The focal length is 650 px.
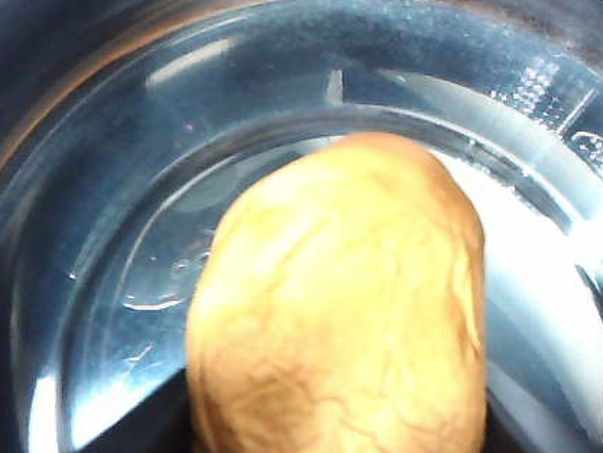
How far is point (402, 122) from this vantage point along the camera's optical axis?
0.544 feet

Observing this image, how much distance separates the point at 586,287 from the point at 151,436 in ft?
0.352

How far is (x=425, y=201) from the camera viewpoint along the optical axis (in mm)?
97

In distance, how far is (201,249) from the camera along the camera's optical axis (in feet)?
0.577

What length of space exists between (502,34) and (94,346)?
0.128 m

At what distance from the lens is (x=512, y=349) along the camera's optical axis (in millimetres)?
157

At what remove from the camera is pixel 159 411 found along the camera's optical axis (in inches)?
4.03

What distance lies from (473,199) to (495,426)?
0.077 meters

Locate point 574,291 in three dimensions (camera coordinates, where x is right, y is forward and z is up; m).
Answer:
(0.065, 0.154, -0.016)

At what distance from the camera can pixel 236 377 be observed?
0.091 metres

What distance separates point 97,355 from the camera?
17.7cm

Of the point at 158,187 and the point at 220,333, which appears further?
the point at 158,187

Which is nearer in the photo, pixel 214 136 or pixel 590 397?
pixel 590 397

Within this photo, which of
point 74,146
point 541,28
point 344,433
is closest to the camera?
point 344,433

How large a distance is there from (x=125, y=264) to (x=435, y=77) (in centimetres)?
9.4

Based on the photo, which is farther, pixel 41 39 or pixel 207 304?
pixel 41 39

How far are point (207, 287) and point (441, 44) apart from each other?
83 mm

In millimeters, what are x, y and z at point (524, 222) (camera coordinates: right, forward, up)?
(55, 159, 1)

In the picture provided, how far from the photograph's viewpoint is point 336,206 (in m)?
0.093

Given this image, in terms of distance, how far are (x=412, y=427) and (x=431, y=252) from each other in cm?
2.5

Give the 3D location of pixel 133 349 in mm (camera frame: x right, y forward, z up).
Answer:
(-44, 177, -33)

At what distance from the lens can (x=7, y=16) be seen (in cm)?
12.9

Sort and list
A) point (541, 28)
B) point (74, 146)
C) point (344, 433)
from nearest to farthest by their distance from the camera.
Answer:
point (344, 433), point (541, 28), point (74, 146)
